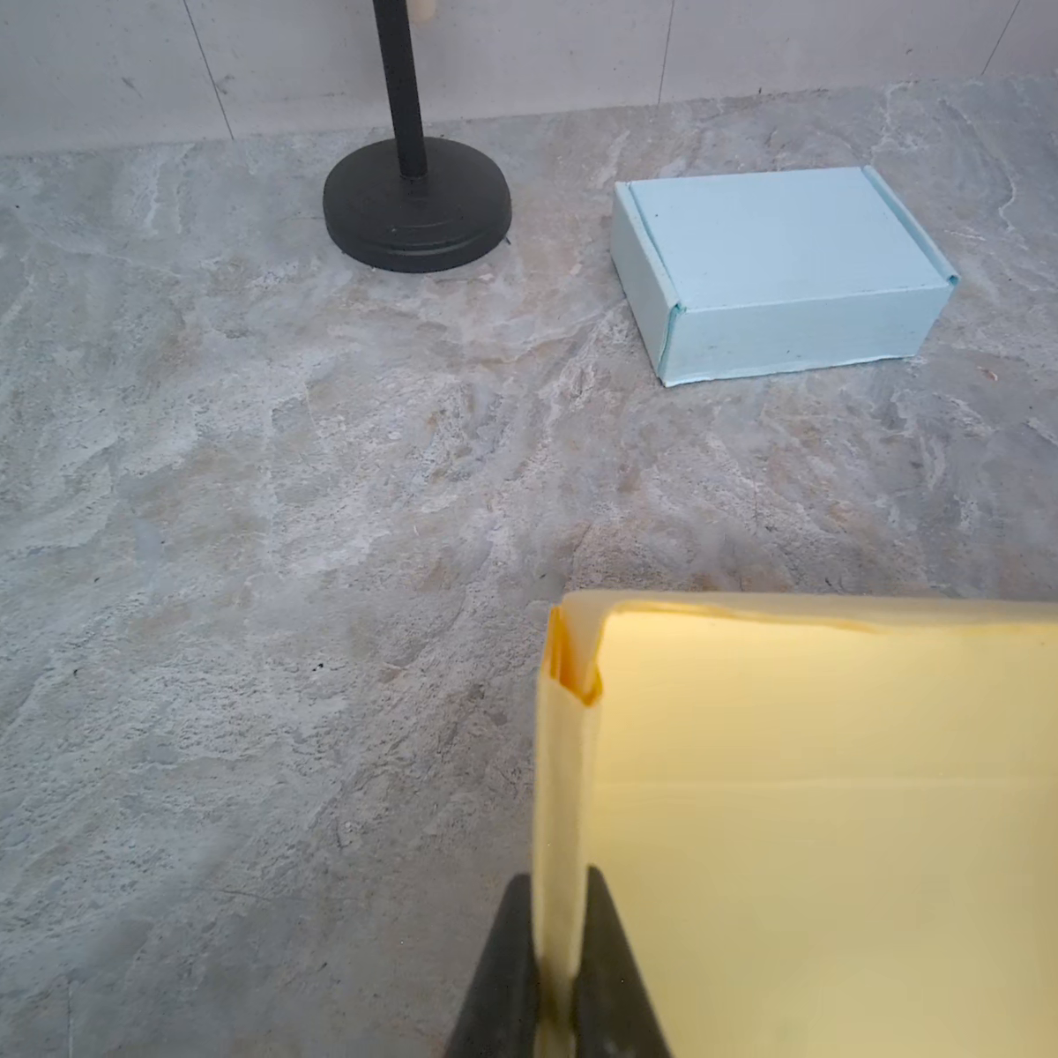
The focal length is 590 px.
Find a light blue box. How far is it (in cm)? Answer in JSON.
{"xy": [773, 270], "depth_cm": 29.9}
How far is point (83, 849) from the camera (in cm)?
19.8
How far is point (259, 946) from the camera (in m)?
0.187
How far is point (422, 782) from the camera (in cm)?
21.3
